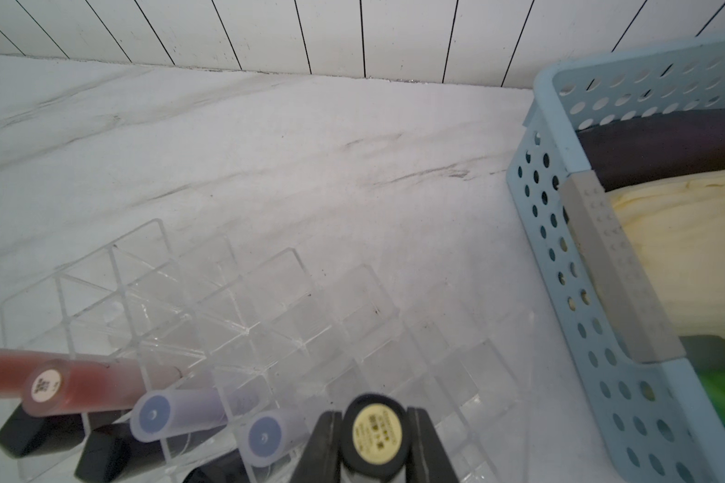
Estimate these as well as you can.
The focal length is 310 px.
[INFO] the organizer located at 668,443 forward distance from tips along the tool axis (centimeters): 1.9
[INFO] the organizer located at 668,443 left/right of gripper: right
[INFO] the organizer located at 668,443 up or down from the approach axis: down
